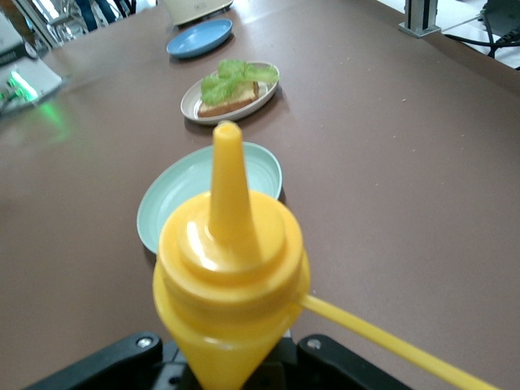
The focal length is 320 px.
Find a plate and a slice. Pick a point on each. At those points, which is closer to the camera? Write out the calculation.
Plate: pixel (187, 179), depth ≈ 46.7 cm
Slice: pixel (244, 93), depth ≈ 56.8 cm
Depths: 46.7 < 56.8
Closer to the camera: plate
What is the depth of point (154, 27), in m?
1.203
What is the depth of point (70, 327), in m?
0.357
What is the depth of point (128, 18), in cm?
147.9
